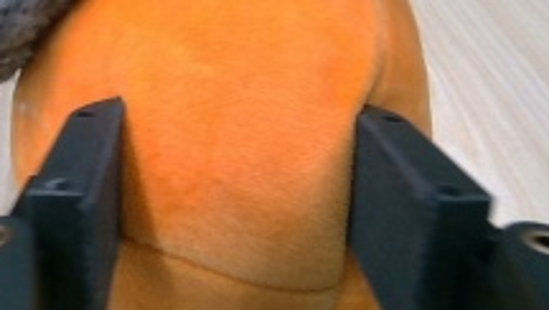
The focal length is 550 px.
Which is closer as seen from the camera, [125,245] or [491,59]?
[125,245]

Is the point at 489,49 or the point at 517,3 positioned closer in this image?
the point at 489,49

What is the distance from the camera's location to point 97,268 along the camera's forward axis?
7.2 cm

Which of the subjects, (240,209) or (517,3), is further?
(517,3)

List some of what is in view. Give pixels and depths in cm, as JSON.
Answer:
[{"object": "orange ball", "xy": [224, 128], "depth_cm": 8.8}]

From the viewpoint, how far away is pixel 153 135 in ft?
0.293

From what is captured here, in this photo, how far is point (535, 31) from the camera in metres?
0.320

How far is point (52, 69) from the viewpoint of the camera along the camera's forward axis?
107mm

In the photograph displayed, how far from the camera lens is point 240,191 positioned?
3.49 inches

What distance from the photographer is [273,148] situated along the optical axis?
0.089 m

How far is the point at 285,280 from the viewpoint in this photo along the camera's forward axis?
3.64 inches

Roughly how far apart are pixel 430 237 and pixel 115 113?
5.0 cm

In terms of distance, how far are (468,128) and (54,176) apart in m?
0.233

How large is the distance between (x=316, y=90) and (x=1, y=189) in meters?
0.173

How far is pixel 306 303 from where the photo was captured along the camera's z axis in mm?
95

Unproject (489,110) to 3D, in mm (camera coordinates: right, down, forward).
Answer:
(98, -22, 279)

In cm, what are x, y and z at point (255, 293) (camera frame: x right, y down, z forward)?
(-0.4, 2.2, 9.2)

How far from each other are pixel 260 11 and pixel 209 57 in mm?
12
